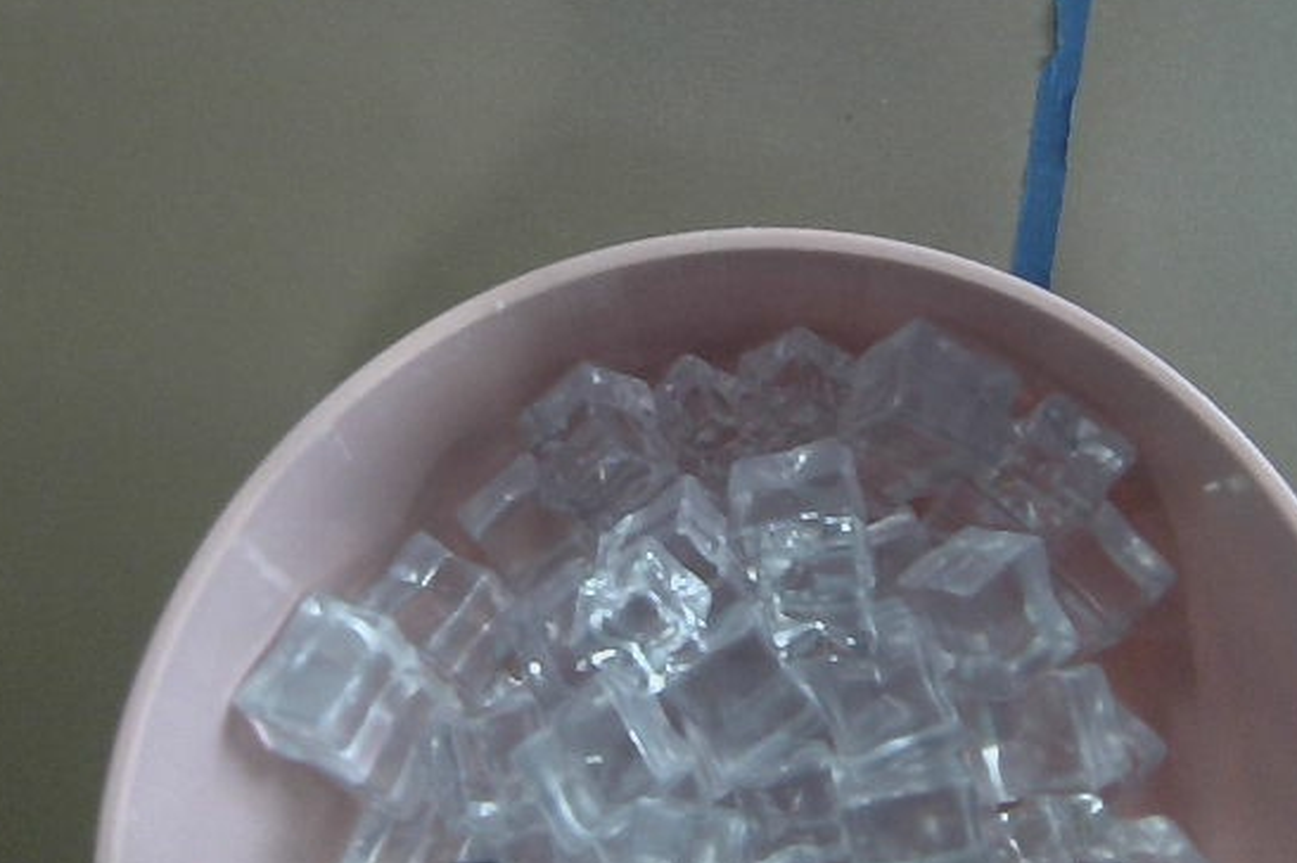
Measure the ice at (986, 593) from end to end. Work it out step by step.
Actual size ≈ 2.9 cm
Edge pixels: (953, 539), (1035, 672)
Size in pixels = √((1035 - 953)² + (672 - 539)²) = 156 px
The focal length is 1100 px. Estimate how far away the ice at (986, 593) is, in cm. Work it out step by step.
Distance = focal length × actual size / size in pixels = 1100 × 2.9 / 156 = 20.4 cm
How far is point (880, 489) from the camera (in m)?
0.21
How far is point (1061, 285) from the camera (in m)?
0.27
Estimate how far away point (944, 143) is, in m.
0.27
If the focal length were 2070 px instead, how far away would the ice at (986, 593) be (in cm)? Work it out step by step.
Distance = focal length × actual size / size in pixels = 2070 × 2.9 / 156 = 38.5 cm
